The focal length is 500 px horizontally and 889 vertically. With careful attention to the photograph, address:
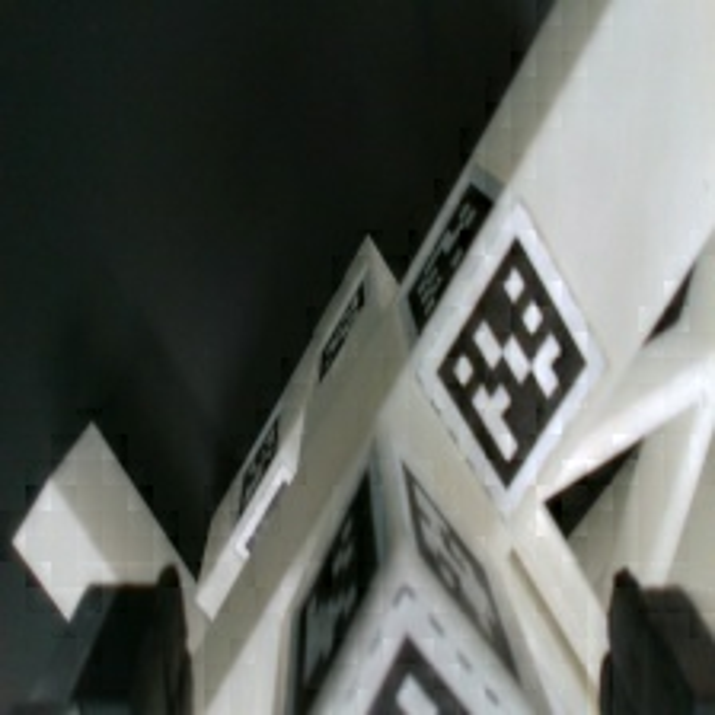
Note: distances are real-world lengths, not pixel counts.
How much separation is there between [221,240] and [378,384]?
10.7 cm

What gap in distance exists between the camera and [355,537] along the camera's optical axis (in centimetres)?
7.9

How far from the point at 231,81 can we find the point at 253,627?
119 millimetres

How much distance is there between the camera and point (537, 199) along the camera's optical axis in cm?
8.7

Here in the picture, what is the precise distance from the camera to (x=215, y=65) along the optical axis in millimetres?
178

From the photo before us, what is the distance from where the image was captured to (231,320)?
19.3cm

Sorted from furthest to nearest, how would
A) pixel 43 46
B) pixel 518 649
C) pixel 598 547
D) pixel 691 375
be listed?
pixel 598 547
pixel 43 46
pixel 691 375
pixel 518 649

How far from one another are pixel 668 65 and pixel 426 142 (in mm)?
105

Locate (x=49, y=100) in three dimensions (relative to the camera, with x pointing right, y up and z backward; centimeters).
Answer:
(-11.1, 5.0, -17.9)

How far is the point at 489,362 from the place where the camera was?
92 mm

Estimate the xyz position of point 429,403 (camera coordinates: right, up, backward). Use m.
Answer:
(0.012, -0.005, -0.093)

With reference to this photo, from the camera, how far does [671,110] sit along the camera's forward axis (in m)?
0.086

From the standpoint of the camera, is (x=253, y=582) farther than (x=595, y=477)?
No

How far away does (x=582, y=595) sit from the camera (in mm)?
109

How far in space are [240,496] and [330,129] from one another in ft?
0.269

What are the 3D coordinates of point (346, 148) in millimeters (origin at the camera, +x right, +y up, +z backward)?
(-6, 42, -184)

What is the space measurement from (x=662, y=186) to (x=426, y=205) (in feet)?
0.344

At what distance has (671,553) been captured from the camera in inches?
4.32

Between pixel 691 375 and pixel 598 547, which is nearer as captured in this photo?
pixel 691 375

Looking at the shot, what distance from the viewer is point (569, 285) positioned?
0.090 metres

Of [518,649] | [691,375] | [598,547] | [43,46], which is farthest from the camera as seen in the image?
[598,547]

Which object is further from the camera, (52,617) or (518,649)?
(52,617)

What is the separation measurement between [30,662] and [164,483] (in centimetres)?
7.7
